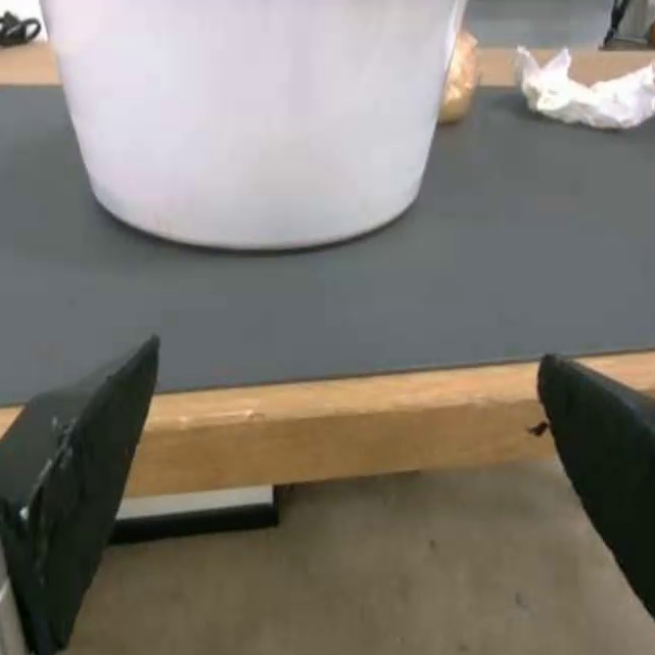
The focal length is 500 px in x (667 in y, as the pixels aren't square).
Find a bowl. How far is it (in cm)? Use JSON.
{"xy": [253, 111], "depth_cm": 19.3}
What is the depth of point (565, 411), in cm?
11.4
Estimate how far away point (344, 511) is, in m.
1.15
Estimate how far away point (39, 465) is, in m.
0.08
